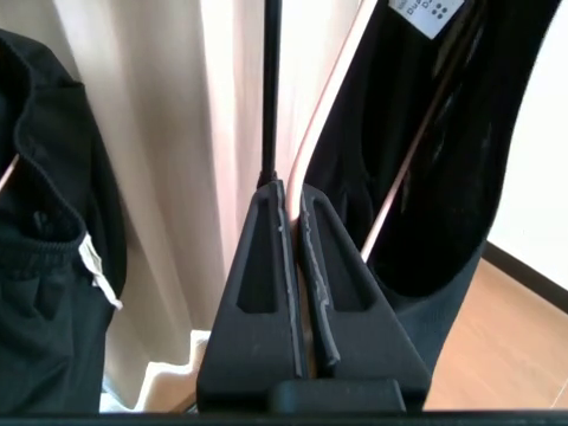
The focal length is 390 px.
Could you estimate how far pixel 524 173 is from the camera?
1273 millimetres

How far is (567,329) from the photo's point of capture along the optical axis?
1.379 m

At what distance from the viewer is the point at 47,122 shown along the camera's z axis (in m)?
0.364

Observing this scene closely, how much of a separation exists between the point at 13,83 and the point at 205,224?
1.838 feet

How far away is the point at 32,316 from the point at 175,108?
43.0 centimetres

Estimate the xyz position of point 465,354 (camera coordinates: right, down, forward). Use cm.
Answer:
(59.9, 47.0, 129.6)

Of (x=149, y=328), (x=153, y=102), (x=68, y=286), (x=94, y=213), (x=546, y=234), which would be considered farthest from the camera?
(x=546, y=234)

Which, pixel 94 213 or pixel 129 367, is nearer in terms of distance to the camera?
pixel 94 213

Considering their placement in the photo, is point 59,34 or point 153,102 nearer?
point 59,34

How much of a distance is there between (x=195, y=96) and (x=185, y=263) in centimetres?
45.7

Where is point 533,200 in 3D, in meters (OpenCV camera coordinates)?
(0.812, -0.041, 1.291)

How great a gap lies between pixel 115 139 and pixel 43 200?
1.001ft

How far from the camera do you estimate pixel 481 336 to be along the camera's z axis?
52.85 inches

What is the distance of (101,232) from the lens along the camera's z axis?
0.457m

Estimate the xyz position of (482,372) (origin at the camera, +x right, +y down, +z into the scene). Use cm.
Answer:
(63.3, 51.2, 125.5)

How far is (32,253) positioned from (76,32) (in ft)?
1.114

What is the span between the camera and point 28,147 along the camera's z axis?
328 mm

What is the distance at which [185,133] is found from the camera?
0.670m

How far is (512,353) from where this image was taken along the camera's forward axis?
1.306 metres

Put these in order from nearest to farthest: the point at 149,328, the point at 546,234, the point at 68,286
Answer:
the point at 68,286
the point at 149,328
the point at 546,234

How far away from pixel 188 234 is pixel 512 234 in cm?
115.5

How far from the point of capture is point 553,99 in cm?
112.8

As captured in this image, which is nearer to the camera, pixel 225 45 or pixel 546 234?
pixel 225 45
